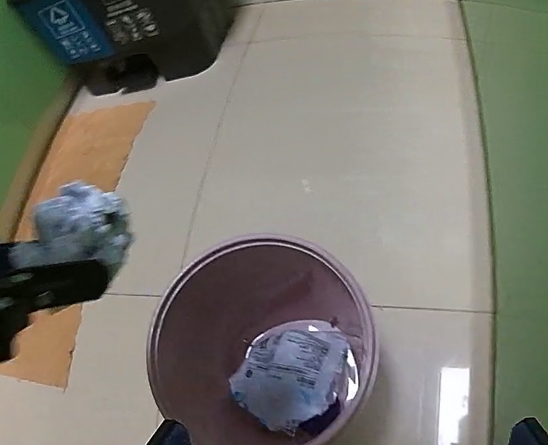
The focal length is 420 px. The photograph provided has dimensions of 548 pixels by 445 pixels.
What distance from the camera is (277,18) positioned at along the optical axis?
92.5 centimetres

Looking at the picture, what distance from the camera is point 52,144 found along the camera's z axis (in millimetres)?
925

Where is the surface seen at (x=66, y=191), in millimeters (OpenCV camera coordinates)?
(-104, -20, 191)

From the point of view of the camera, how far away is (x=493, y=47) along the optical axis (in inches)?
19.30

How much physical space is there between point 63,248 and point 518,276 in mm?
390

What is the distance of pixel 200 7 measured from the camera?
2.594 feet

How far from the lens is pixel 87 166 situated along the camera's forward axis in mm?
840

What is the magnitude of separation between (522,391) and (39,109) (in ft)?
3.54

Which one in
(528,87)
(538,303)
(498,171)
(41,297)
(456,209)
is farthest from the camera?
(456,209)

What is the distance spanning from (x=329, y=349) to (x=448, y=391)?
17.0 centimetres

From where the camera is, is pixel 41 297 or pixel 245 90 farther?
pixel 245 90

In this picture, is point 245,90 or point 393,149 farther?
point 245,90

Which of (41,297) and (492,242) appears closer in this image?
(41,297)

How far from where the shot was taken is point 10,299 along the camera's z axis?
128 mm

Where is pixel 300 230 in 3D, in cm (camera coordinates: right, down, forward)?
(4.0, 1.2, 62.9)

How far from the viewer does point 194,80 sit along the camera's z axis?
87.3 cm

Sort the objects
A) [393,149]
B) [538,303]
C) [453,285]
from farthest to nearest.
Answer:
[393,149]
[453,285]
[538,303]

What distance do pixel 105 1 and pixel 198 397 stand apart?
73.3cm

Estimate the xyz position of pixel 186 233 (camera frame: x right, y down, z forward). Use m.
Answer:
(-0.144, 0.014, 0.682)

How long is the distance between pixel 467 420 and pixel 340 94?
1.934ft

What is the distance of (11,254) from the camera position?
0.582ft

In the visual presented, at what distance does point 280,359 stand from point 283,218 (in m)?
0.24

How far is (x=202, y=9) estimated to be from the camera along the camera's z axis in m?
0.80
